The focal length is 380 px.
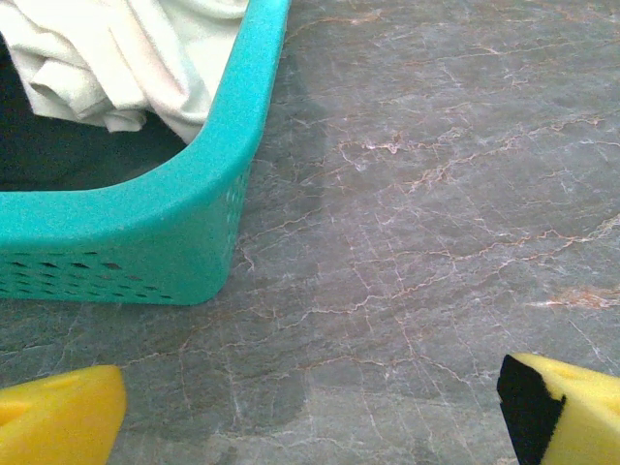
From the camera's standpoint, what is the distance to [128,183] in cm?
7.4

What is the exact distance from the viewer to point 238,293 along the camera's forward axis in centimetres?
17.8

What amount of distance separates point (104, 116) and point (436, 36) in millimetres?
262

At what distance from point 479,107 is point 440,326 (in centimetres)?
16.0

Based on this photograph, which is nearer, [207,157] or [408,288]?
[207,157]

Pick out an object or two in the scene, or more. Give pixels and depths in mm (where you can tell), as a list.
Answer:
- crumpled cream t-shirt (126, 58): 154 mm
- teal basket (184, 232)

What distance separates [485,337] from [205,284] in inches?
4.62

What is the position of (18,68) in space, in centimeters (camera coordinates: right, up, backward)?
(-12.4, 7.2, -16.4)

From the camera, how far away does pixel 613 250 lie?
0.582ft

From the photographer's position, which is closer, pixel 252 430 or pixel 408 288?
pixel 252 430

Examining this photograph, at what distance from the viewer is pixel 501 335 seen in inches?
6.19

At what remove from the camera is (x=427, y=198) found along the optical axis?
0.20 meters

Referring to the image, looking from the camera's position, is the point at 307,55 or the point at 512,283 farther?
the point at 307,55

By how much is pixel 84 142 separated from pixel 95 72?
0.111 ft

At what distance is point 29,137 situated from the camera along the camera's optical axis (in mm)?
166

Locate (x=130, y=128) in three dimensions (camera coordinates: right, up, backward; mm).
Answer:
(-81, 49, -176)

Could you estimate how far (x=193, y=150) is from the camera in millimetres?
79

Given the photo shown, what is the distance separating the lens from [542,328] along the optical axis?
6.21 inches
